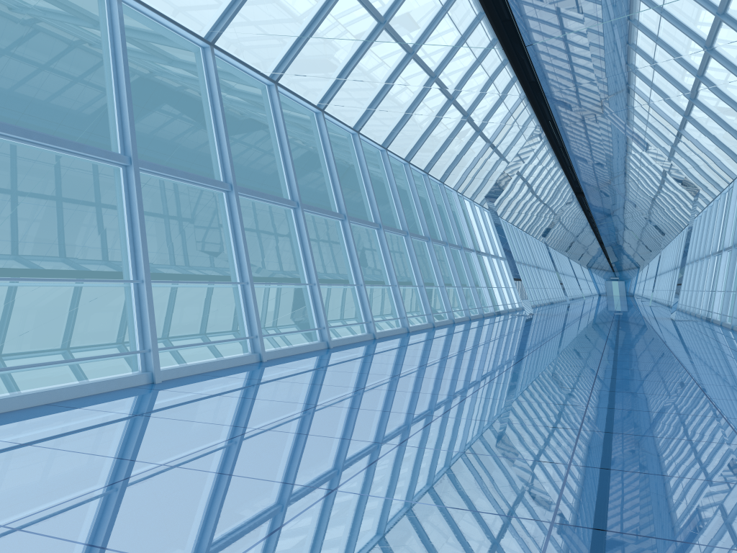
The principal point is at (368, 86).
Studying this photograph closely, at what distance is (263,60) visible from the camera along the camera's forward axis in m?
9.85

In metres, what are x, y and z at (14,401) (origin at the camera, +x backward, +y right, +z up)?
(-4.59, -2.67, -2.37)

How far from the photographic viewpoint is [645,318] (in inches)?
827

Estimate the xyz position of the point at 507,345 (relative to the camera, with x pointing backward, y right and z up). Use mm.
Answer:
(-10417, 2369, -4421)

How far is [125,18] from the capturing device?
53532 millimetres

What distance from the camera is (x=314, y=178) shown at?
37118 mm

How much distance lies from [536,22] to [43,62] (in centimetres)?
5631

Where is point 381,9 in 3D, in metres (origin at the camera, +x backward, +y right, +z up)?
(-6.58, 0.14, 0.84)

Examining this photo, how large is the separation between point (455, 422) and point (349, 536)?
226 cm

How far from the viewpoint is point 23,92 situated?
175 feet

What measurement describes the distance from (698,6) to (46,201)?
5348 cm

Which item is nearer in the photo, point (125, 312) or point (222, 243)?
point (222, 243)

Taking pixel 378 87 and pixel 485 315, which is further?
pixel 485 315

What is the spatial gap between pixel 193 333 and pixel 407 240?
29853mm

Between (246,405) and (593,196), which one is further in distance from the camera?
(593,196)

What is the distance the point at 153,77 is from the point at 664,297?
40648 millimetres

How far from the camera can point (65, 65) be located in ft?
175

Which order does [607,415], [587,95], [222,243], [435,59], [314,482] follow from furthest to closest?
[222,243]
[587,95]
[435,59]
[607,415]
[314,482]

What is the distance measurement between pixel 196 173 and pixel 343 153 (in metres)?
13.5

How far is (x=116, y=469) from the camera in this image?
3.17 metres

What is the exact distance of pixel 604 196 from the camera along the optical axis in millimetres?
18975

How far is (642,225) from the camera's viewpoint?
30082mm

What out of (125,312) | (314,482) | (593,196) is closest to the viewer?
(314,482)
